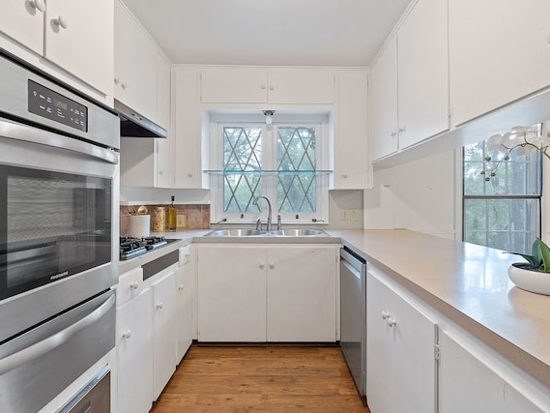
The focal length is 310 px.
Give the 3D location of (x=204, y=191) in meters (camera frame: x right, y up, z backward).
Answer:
(-0.64, 0.14, -2.87)

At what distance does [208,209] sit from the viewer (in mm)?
2882

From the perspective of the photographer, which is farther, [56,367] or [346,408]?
[346,408]

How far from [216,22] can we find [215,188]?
4.50 ft

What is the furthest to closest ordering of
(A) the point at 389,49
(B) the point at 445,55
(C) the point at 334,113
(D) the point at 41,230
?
(C) the point at 334,113 → (A) the point at 389,49 → (B) the point at 445,55 → (D) the point at 41,230

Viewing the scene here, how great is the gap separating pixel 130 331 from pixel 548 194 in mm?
3392

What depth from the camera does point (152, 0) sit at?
1762mm

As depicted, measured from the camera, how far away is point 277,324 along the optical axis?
7.64ft

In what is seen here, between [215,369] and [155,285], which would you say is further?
[215,369]

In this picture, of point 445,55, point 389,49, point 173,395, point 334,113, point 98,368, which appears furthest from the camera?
point 334,113

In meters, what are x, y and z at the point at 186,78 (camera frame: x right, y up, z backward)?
(-0.72, 1.04, -2.57)

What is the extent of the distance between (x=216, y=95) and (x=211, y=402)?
216 cm

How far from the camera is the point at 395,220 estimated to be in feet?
9.03

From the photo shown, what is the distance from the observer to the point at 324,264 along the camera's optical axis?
231cm

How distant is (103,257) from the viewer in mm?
1031

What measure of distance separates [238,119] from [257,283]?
59.7 inches

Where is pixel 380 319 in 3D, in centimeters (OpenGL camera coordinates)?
(47, -50, -138)

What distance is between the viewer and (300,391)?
6.02ft

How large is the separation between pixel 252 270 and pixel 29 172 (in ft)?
5.68

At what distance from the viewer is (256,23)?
1968 mm

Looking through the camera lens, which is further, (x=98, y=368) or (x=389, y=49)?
(x=389, y=49)

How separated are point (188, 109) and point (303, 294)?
5.68ft

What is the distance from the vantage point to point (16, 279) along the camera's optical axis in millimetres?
697
